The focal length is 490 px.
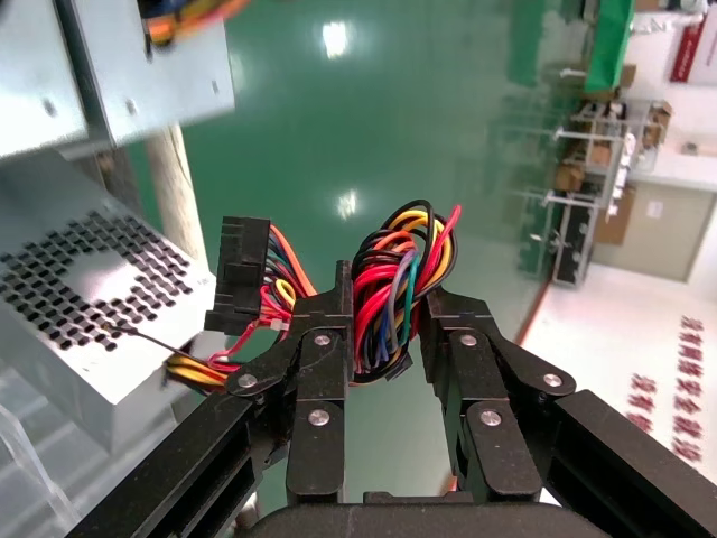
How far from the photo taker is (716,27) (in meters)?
4.452

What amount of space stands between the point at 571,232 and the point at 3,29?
581.3 centimetres

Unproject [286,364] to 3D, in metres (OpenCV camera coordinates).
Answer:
(-0.015, 0.020, 0.102)

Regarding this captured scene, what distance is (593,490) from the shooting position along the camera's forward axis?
0.085 m

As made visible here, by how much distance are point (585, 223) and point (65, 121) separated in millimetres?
5721

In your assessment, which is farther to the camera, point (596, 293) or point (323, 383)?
point (596, 293)

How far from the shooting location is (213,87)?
248 mm

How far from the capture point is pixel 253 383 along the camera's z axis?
96mm

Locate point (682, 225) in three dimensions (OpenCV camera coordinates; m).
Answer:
(3.414, -0.455, 5.151)

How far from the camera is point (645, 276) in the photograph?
558.4 centimetres

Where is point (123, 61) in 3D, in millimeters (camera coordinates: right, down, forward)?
(-97, -86, 201)

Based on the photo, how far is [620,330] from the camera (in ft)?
16.726

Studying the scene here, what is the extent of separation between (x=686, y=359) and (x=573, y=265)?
1.448 m

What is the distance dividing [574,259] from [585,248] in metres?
0.195

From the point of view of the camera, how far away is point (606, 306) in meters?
5.411

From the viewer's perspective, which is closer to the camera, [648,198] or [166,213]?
[166,213]

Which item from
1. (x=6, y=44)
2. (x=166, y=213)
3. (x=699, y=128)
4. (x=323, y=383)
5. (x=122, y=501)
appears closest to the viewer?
(x=122, y=501)

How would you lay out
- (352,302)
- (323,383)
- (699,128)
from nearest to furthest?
(323,383) < (352,302) < (699,128)

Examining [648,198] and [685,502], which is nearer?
[685,502]

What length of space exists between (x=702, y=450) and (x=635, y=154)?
9.163ft

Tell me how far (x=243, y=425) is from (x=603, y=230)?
20.262ft

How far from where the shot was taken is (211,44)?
0.238m

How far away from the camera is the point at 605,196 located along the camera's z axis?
4.854m
